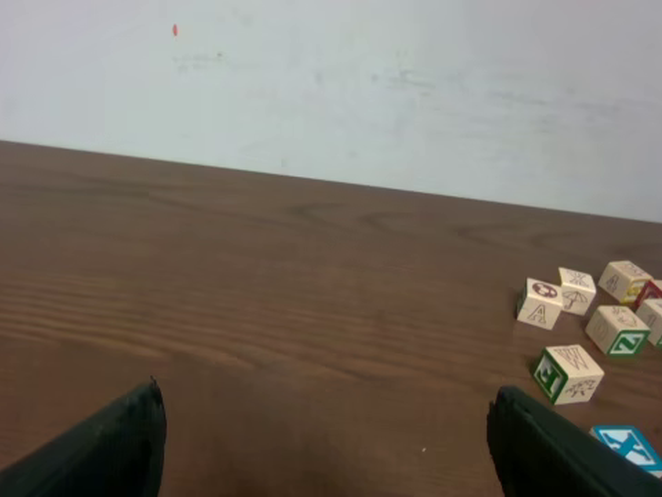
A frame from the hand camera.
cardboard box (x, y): no cardboard box in view
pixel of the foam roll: not found
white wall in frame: yes
